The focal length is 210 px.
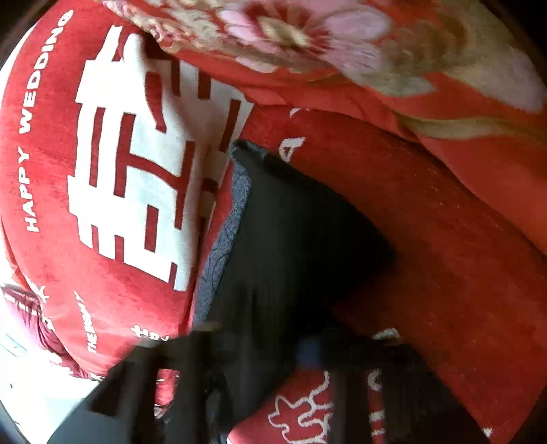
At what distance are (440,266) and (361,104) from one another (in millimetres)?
81

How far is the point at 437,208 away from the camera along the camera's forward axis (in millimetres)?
64

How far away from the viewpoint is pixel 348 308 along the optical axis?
0.097 meters

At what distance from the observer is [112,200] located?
24.0 cm

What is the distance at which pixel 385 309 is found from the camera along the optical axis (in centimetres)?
8.0

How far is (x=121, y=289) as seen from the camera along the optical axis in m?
0.321

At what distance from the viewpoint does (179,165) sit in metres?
0.225

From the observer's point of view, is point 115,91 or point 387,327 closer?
point 387,327

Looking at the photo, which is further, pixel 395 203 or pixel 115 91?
pixel 115 91

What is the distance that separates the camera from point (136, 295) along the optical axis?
1.084 feet

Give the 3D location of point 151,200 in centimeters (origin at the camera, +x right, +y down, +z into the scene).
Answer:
(-15.5, -4.1, 24.6)

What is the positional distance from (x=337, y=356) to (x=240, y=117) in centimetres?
27.3

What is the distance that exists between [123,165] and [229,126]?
15.1 cm

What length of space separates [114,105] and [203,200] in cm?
18.9

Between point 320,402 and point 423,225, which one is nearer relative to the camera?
point 423,225

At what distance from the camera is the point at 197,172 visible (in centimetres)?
23.9

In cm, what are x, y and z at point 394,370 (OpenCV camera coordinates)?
(4.5, 5.0, 5.4)
